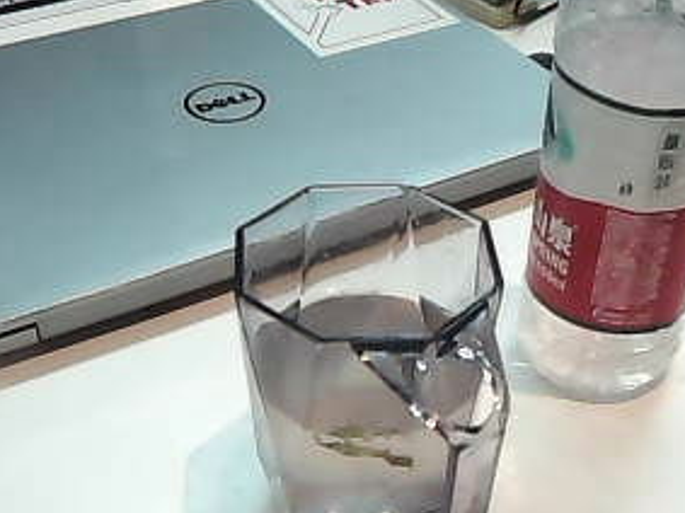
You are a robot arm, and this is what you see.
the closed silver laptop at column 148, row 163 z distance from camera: 512 mm
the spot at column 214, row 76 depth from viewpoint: 579 mm
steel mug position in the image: Steel mug not visible
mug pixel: column 369, row 383
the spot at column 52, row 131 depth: 535 mm
